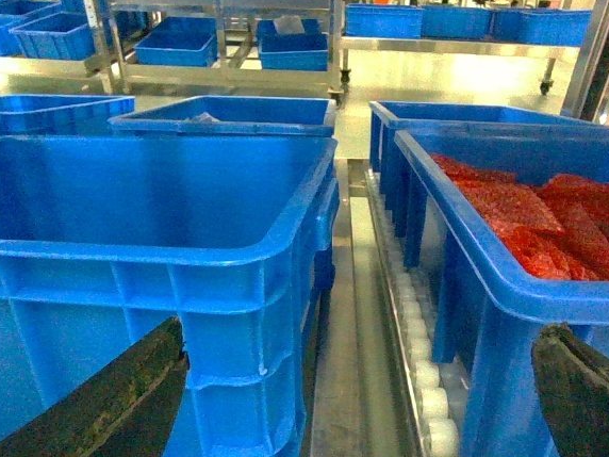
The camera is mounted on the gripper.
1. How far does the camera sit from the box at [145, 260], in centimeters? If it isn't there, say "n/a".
19.7 centimetres
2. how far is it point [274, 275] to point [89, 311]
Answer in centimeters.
9.6 centimetres
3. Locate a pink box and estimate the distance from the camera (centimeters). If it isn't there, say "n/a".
n/a
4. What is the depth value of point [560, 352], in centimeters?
8.7 centimetres
